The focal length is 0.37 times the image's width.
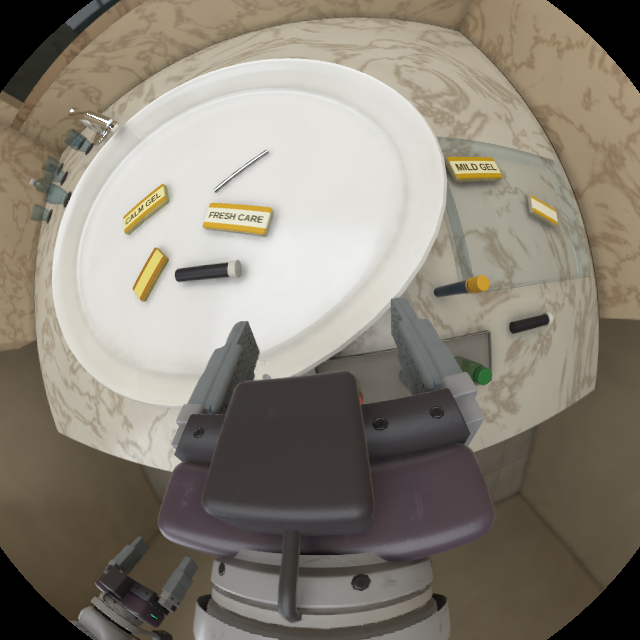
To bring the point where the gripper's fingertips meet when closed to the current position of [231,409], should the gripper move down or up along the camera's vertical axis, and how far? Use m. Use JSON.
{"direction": "down", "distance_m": 0.016}

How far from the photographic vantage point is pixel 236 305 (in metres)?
0.356

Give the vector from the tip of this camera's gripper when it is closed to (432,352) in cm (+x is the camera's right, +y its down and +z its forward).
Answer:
(4.9, 1.0, -6.2)

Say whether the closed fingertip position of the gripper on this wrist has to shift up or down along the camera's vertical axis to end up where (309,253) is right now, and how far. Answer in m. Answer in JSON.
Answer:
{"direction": "up", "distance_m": 0.104}

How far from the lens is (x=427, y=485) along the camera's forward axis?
0.142ft

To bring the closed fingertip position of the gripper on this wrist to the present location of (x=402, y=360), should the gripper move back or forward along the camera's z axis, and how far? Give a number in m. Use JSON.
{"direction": "back", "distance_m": 0.029}

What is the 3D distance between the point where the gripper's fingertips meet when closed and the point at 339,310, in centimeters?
17.7

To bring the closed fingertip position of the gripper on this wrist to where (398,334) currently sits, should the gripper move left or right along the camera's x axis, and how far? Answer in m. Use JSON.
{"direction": "right", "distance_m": 0.046}

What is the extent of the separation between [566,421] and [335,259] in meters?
1.829

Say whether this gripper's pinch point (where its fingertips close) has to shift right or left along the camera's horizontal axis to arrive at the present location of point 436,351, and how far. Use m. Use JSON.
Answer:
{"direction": "right", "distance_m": 0.052}

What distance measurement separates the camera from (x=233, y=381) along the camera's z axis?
12.0 cm

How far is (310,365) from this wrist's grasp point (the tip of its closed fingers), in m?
0.122

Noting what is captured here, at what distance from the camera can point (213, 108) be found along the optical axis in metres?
0.351

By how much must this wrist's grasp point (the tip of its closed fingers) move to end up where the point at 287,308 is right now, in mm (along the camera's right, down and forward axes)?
(-49, -22, 192)

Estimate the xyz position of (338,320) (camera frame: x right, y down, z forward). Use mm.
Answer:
(24, 1, 309)

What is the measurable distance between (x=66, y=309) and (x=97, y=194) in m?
0.320

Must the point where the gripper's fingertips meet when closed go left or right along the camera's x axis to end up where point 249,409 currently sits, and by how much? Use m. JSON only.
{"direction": "left", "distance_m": 0.016}

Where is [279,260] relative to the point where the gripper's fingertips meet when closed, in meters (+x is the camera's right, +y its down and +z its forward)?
(-0.062, -0.095, 0.190)

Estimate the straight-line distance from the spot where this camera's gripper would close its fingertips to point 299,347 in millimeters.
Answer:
164

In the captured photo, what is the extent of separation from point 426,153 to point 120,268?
2.027ft
